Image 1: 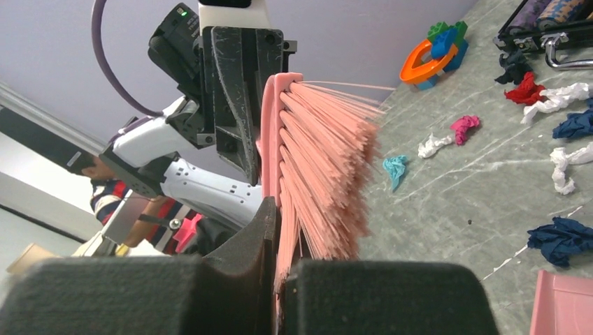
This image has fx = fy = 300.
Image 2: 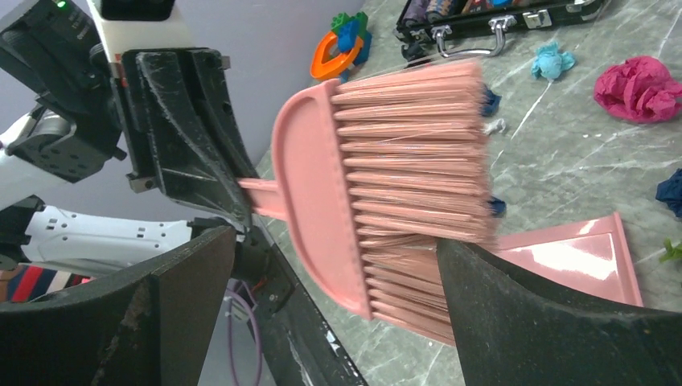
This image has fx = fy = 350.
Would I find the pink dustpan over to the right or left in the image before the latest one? right
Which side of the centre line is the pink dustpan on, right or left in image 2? right
